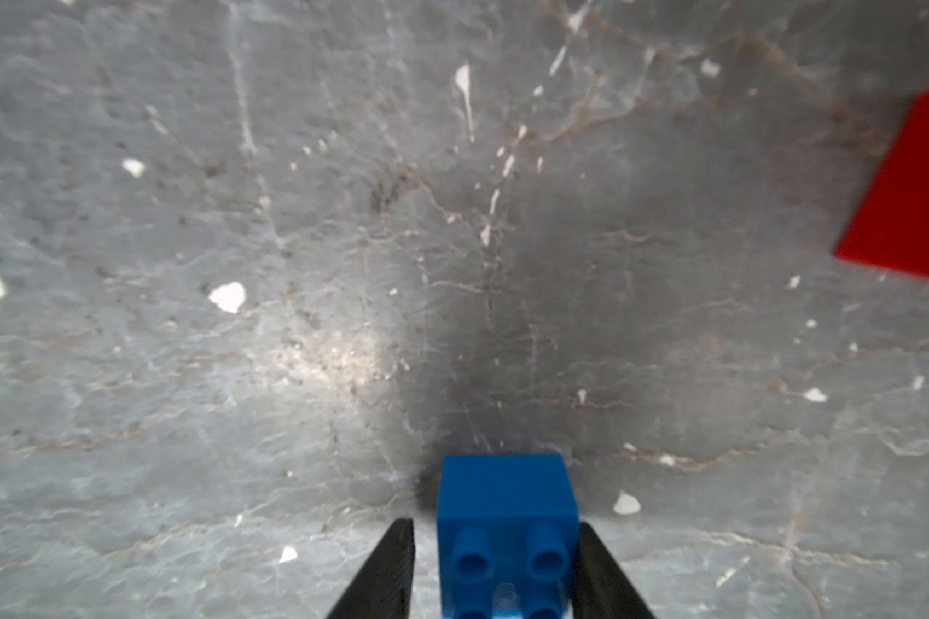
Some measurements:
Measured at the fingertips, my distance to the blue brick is 0.019 metres.
